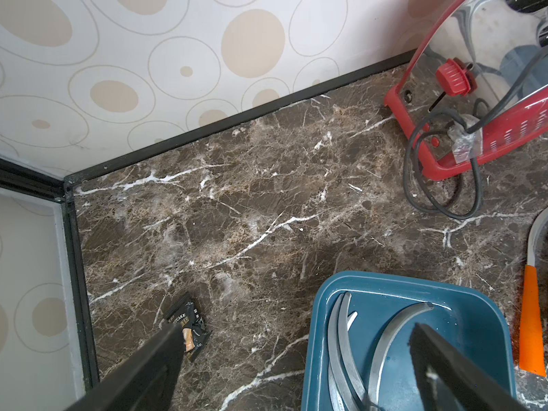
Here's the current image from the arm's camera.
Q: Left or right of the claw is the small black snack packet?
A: Left.
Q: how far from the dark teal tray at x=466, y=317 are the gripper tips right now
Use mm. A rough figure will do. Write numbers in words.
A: Three hundred fifty-nine millimetres.
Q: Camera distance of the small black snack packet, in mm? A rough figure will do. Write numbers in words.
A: Three hundred forty-one millimetres.
